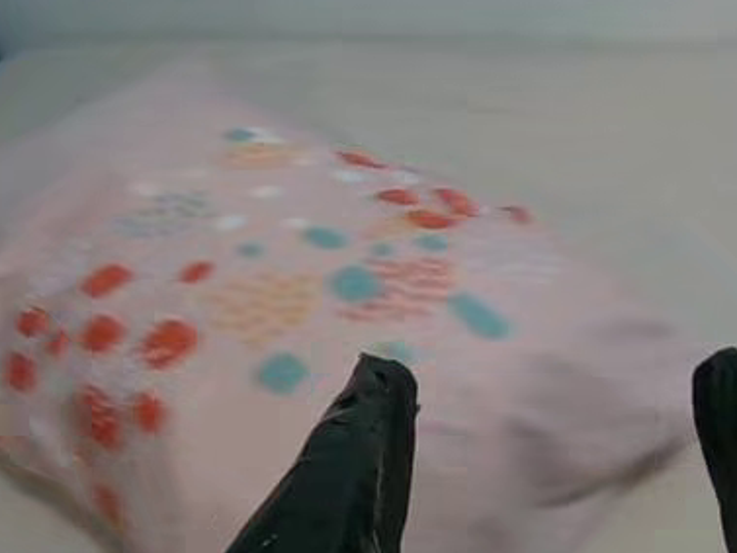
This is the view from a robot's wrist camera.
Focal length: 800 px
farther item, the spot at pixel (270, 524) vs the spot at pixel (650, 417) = The spot at pixel (650, 417).
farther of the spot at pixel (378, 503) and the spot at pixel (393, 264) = The spot at pixel (393, 264).
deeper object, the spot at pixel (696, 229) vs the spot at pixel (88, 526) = The spot at pixel (696, 229).
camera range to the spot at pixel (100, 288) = 52 centimeters.
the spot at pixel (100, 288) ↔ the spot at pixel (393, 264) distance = 18 centimeters.
